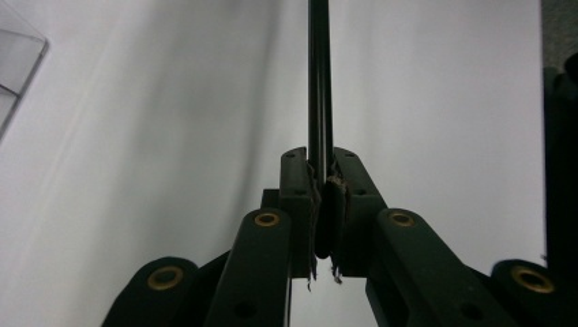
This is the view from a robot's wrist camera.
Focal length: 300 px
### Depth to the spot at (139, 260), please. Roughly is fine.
16cm

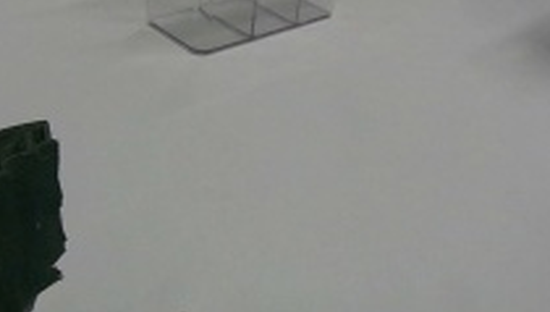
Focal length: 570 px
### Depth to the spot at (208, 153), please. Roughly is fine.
27cm

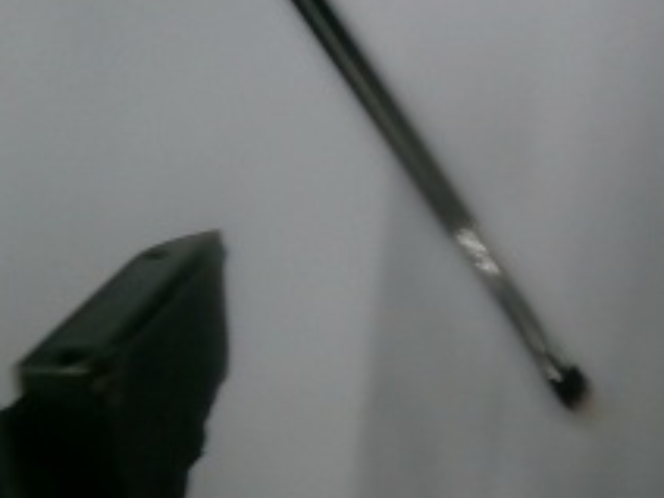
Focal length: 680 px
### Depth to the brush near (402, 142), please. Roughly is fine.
16cm

